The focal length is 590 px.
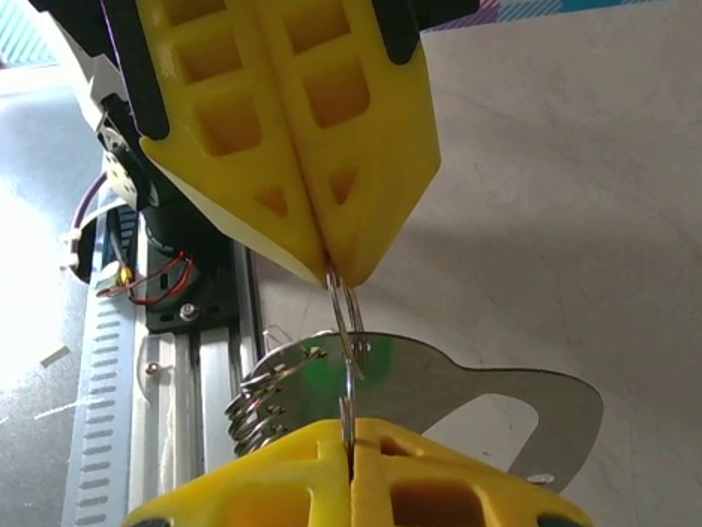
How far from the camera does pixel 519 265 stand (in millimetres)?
476

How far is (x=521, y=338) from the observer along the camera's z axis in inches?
17.14

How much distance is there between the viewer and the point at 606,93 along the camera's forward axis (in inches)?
23.85

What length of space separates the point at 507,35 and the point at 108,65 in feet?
1.58

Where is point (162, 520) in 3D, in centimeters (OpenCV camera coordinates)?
(-2.1, 2.8, 6.6)

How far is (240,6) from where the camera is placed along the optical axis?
96mm

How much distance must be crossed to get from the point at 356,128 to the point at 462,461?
0.170 feet

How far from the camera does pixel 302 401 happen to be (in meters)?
0.13

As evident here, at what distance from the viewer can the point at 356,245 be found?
95 mm

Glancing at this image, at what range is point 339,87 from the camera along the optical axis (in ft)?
0.32

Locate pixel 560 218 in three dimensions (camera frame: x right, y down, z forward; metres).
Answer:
(0.179, -0.039, 0.505)

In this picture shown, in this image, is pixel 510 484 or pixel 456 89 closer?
pixel 510 484

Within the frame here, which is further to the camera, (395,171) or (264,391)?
(264,391)

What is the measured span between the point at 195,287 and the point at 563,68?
45.8 centimetres

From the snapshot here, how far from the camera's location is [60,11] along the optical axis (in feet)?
0.41

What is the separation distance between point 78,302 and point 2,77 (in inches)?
14.24

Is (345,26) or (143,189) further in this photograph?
(143,189)

